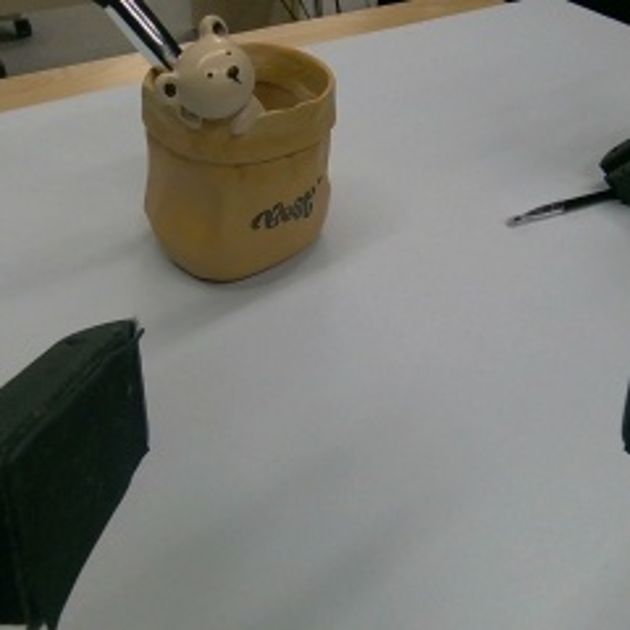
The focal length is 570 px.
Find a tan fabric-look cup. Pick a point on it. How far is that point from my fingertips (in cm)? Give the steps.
Where the fingertips would meet: at (374, 353), depth: about 11.4 cm
Tan fabric-look cup: at (237, 187), depth: about 22.3 cm
Forward = object depth - fingertip depth = 22.3 - 11.4 = 10.9 cm
Right of the fingertips: about -4.4 cm
Down from the fingertips: about -5.7 cm
Distance = sqrt(forward^2 + right^2 + down^2) = sqrt(10.9^2 + (-4.4)^2 + (-5.7)^2) = 13.1 cm
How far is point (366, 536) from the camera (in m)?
0.180
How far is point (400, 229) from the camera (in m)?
0.295
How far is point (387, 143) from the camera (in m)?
0.358
